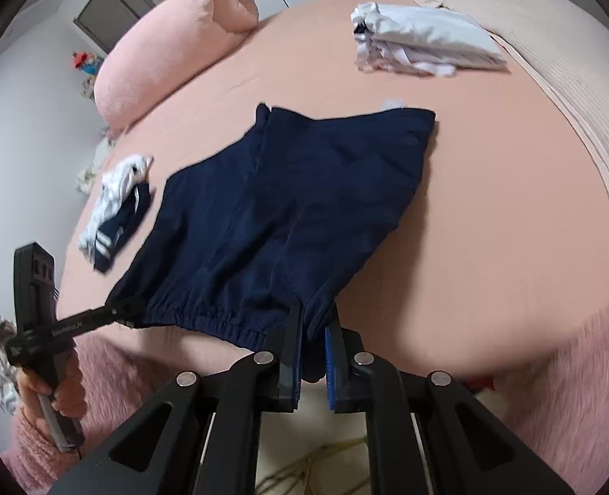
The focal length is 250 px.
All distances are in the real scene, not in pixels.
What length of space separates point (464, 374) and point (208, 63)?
100.3cm

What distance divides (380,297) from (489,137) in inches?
7.68

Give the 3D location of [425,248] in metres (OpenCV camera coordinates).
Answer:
(0.090, 0.001, 0.170)

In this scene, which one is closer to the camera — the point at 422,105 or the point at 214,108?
the point at 422,105

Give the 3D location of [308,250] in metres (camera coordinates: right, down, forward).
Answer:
(0.002, 0.002, 0.170)

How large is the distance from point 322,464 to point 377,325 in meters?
0.113

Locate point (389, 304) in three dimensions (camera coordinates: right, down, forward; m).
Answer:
(0.060, 0.040, 0.165)

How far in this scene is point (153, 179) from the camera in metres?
0.428

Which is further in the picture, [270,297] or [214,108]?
[214,108]

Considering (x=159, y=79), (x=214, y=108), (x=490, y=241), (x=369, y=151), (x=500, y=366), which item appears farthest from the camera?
(x=159, y=79)

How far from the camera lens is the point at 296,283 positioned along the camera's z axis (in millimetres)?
159

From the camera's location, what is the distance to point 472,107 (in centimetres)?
20.0

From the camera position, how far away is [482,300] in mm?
136

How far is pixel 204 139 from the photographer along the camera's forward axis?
1.299 feet

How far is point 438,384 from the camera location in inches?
2.18

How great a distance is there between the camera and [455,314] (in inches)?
5.57

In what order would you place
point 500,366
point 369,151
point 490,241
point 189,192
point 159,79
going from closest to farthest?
point 500,366 < point 490,241 < point 369,151 < point 189,192 < point 159,79

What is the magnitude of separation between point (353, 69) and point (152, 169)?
447 mm

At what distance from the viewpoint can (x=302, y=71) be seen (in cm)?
37.3

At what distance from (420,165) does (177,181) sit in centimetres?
32.4

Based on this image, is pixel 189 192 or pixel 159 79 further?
pixel 159 79

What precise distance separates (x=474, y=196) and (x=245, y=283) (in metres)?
0.203

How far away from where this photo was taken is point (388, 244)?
18.3 cm
